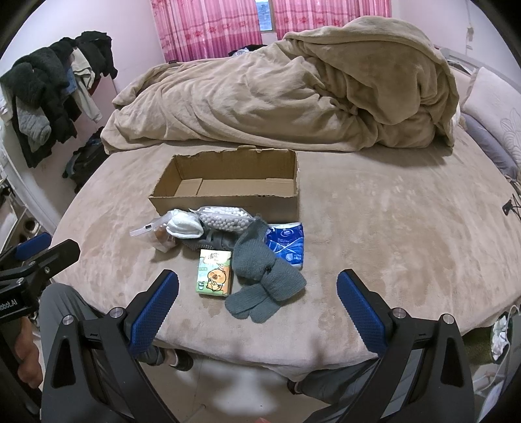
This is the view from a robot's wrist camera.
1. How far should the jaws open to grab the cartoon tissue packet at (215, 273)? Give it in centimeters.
Approximately 4.7 cm.
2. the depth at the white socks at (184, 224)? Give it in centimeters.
Approximately 26.1 cm.
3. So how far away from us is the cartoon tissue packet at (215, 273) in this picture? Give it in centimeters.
Estimated at 25.9 cm.
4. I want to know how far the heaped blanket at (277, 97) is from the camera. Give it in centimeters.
Maybe 39.4 cm.
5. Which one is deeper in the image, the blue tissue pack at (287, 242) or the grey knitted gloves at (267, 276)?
It would be the blue tissue pack.
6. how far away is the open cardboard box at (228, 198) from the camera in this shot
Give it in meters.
Looks like 0.287 m.
